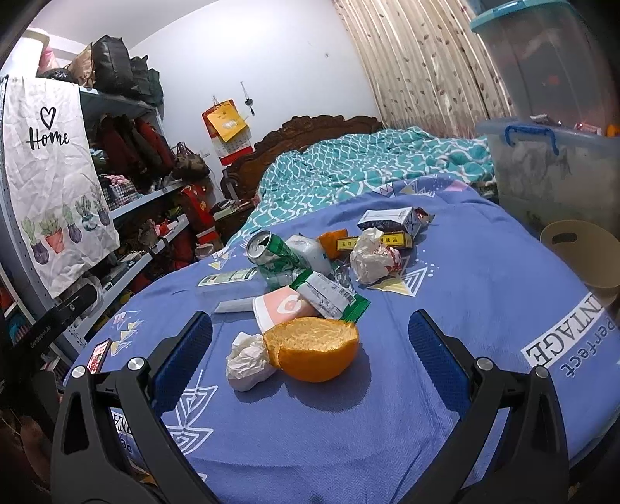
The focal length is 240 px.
Query: What's the as-the-crow-flies distance from the spot at pixel (416, 367) to the spot at pixel (172, 114), in metres? Reply in plain English.
Result: Taking depth into account, the spot at pixel (416, 367) and the spot at pixel (172, 114) are 2.919 m apart.
Query: distance camera the spot at pixel (392, 282)
Answer in metres. Reply in plain English.
Result: Along the camera's viewing axis, the spot at pixel (392, 282) is 0.319 m out.
Query: Is the distance from the camera to the spot at pixel (300, 408) smaller than the distance from the camera to the spot at pixel (172, 114)? Write 1 for yes and 0 for no.
Result: 1
Query: hey which is further back, the spot at pixel (428, 99) or the spot at pixel (279, 280)
Reply in plain English.
Result: Ranking the spot at pixel (428, 99) and the spot at pixel (279, 280) by depth, the farther comes out as the spot at pixel (428, 99).
Query: What's farther from the viewpoint: the spot at pixel (416, 367) or the spot at pixel (311, 240)? Reply in plain English.
Result: Between the spot at pixel (311, 240) and the spot at pixel (416, 367), the one that lies farther from the camera is the spot at pixel (311, 240).
